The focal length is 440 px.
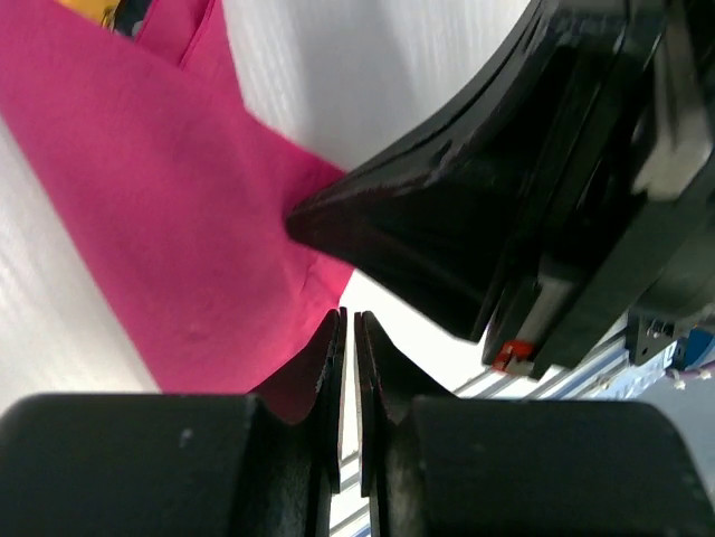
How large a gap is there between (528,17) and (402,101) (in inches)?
3.24

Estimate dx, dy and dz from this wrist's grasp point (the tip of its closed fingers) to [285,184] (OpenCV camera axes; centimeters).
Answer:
(-2.4, -5.0, 1.2)

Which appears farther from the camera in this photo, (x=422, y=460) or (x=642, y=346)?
(x=642, y=346)

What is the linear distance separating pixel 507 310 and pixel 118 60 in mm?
128

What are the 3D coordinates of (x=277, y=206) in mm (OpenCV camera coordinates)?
(-30, -23, 160)

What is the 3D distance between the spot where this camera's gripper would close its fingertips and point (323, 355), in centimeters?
4.5

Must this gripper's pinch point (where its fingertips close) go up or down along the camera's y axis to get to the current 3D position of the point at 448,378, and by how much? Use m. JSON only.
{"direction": "down", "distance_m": 0.045}

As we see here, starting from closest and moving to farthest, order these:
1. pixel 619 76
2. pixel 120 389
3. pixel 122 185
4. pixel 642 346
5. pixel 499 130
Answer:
pixel 619 76
pixel 499 130
pixel 122 185
pixel 120 389
pixel 642 346

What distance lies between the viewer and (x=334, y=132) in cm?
16.9

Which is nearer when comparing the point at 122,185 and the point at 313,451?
the point at 313,451

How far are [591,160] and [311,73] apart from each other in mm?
108

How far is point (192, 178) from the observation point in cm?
14.2

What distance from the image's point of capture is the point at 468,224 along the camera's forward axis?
11.7cm

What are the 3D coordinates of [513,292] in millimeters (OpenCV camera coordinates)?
(40, 6, 112)

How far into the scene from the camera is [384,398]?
0.077 m

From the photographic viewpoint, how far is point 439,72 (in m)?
0.180

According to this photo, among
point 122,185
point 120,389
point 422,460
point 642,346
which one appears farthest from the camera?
point 642,346

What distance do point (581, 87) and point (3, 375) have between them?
0.184 metres

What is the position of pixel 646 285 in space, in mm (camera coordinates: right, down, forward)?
(58, 3, 88)

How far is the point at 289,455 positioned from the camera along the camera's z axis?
0.047m

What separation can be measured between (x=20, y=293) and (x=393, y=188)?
0.123 metres

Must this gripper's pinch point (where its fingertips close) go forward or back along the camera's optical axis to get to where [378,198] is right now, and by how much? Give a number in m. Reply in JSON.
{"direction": "back", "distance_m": 0.020}

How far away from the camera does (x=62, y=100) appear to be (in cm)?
11.9

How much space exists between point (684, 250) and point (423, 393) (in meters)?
0.061

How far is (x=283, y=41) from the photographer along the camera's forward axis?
0.148 metres

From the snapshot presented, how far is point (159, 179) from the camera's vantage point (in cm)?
13.7
